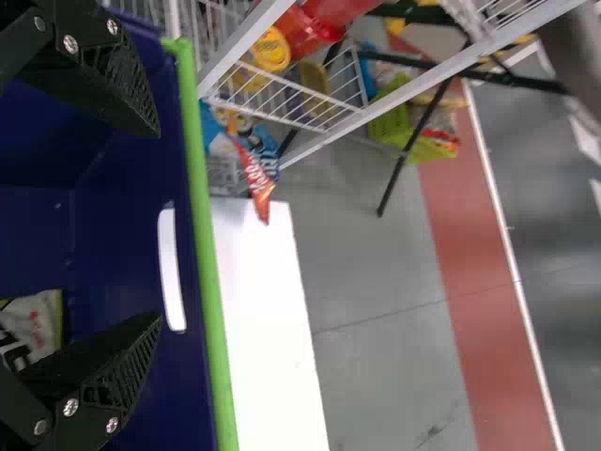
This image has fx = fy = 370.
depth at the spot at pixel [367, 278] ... 49.5 in
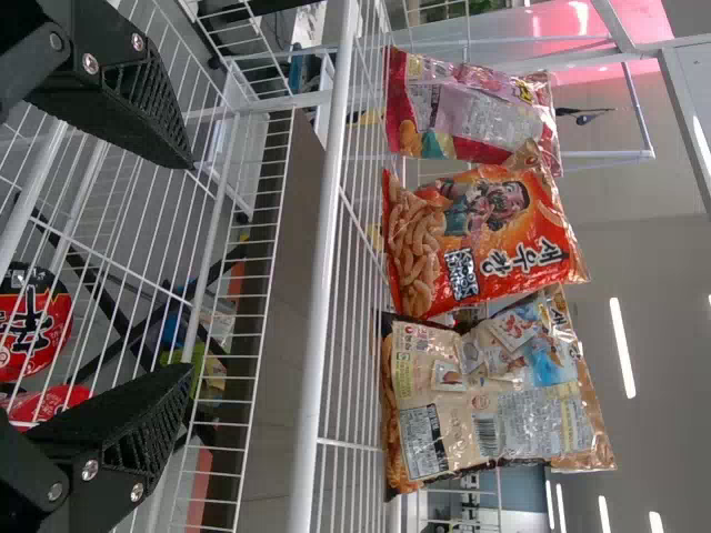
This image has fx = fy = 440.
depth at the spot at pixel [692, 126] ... 20.2 in
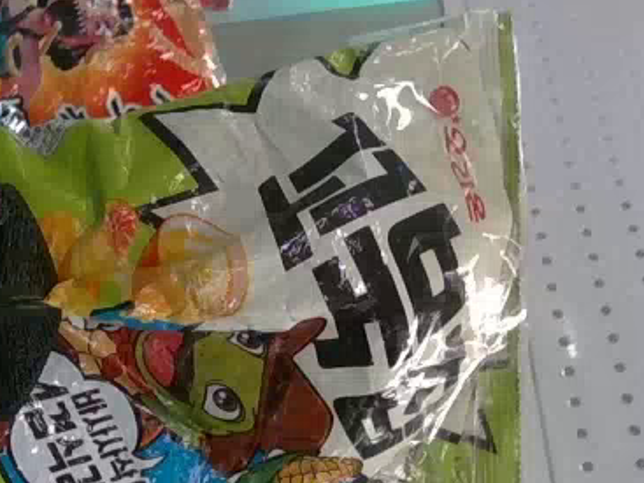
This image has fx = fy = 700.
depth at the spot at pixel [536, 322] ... 14.4 in
